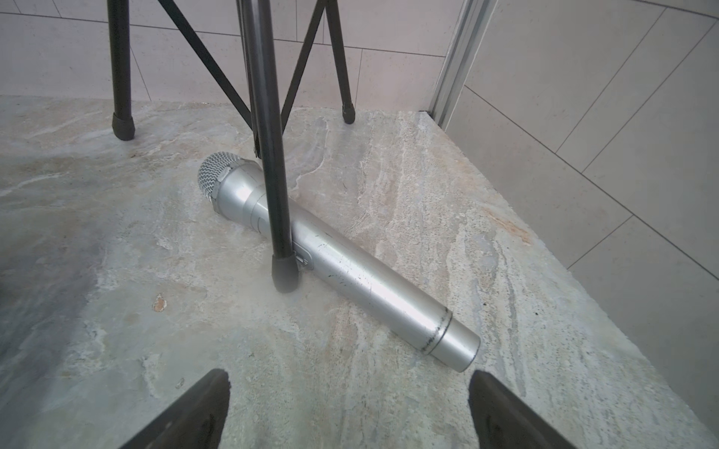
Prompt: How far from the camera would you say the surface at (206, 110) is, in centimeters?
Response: 34.8 cm

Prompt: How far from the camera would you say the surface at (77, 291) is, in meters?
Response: 0.166 m

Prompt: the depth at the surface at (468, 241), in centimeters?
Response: 24.4 cm

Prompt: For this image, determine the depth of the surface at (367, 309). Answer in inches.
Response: 6.5 in

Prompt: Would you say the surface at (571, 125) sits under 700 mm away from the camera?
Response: yes

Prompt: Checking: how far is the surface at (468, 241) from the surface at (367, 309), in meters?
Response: 0.136 m

